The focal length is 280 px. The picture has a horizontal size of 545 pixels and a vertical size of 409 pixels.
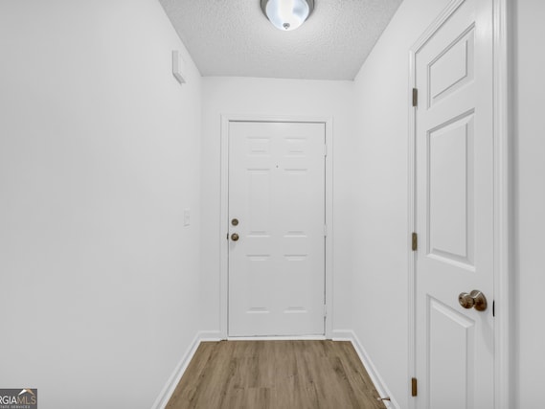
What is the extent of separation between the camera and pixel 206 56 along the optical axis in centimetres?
230

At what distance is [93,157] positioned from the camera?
108 centimetres

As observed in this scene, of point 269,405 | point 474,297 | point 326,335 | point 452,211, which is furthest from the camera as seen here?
point 326,335

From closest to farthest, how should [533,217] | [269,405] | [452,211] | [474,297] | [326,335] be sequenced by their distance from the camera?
[533,217] < [474,297] < [452,211] < [269,405] < [326,335]

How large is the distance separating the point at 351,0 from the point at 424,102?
2.69 feet

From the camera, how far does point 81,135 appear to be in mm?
1018

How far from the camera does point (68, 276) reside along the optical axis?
0.96 metres

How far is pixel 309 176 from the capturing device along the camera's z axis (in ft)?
8.68

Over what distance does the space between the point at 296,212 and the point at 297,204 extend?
73 mm

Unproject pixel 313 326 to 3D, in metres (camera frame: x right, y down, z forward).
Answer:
(0.39, 1.15, 2.62)

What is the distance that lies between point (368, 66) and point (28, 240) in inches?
93.2

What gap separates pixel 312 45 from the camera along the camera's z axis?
6.89 feet

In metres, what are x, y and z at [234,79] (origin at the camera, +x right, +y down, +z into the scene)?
(-0.35, -1.17, 2.63)

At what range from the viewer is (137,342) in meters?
1.45

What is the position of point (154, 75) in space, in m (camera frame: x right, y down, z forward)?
(-0.67, -0.74, 1.63)

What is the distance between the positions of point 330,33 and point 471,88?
1.28 m

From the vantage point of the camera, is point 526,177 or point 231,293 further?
point 231,293

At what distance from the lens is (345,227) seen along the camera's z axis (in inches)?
103

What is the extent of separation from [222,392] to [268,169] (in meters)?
1.79

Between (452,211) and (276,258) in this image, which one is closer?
(452,211)

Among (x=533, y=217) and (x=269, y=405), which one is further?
(x=269, y=405)

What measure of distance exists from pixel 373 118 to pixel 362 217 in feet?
2.64

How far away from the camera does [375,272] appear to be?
200cm
